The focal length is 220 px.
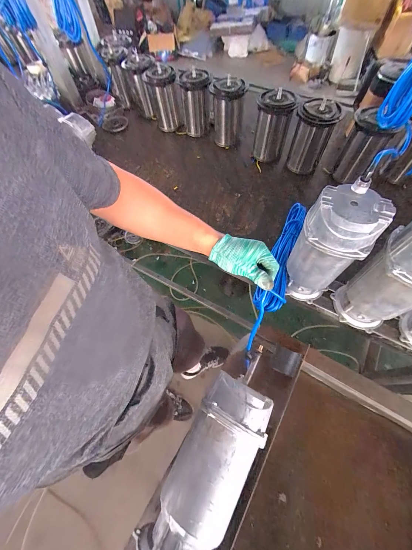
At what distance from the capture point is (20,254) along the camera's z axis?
17.5 cm

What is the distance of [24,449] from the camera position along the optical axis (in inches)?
7.48

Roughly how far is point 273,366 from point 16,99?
617 mm

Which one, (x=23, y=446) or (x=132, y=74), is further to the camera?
(x=132, y=74)

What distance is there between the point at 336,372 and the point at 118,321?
52.5 cm

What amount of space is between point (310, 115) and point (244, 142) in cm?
32.1

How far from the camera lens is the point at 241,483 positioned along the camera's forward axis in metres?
0.38

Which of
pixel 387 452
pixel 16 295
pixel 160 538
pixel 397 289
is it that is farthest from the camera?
pixel 387 452

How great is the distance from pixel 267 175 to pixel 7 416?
3.271 feet

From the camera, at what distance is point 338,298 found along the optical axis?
2.023 ft

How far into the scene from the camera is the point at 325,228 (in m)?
0.41

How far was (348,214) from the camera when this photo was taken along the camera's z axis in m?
0.39

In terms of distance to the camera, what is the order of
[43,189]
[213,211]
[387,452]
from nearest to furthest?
[43,189] → [387,452] → [213,211]

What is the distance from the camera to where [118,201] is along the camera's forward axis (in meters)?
0.39

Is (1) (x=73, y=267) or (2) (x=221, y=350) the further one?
(2) (x=221, y=350)

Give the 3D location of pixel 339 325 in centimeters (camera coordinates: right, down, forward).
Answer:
(73.1, 27.6, 122.1)

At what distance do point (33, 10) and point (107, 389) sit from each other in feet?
4.80

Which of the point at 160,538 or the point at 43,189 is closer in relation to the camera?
the point at 43,189

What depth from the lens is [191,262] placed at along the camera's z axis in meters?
1.63

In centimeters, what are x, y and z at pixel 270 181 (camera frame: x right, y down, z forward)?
(25.8, -37.5, 89.8)

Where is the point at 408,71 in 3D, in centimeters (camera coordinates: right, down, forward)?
(41.0, -41.1, 45.2)

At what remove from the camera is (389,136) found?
67.4 centimetres

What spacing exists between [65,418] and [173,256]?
4.725ft
